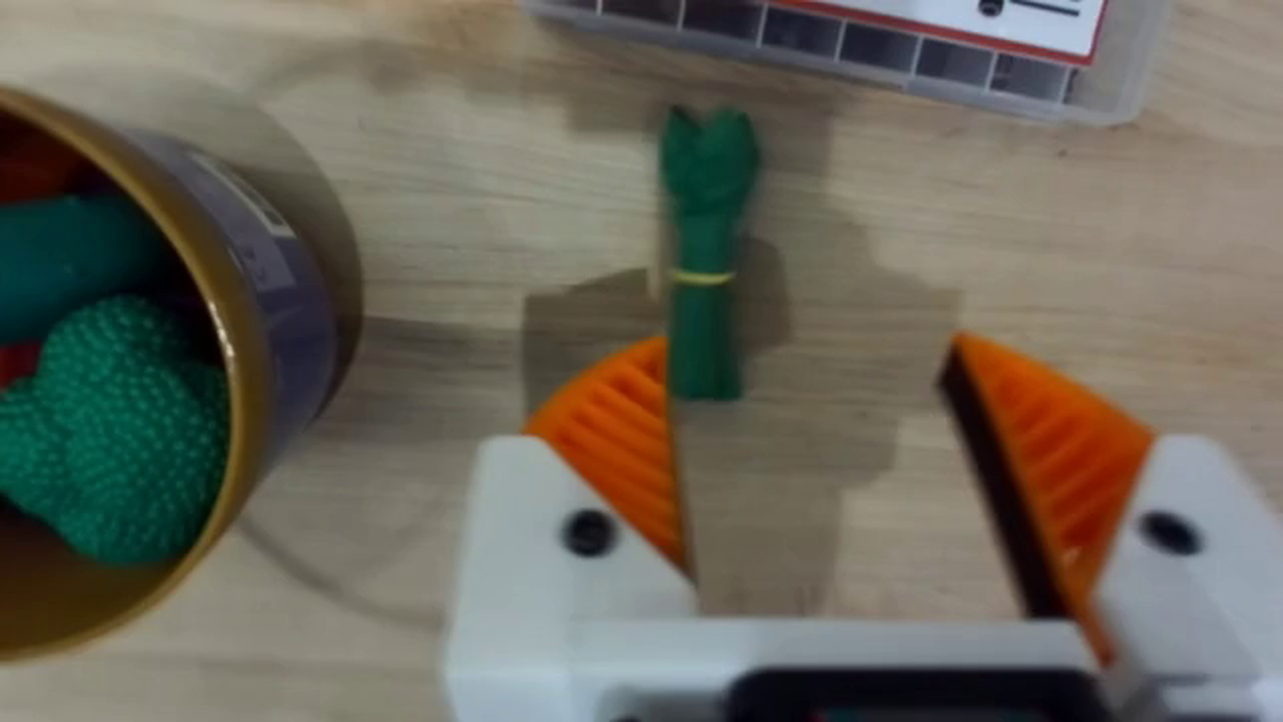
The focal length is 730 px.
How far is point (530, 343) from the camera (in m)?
0.246
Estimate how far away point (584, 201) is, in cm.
23.9
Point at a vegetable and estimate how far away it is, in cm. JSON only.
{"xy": [706, 249], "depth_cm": 22.9}
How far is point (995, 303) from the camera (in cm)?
25.4
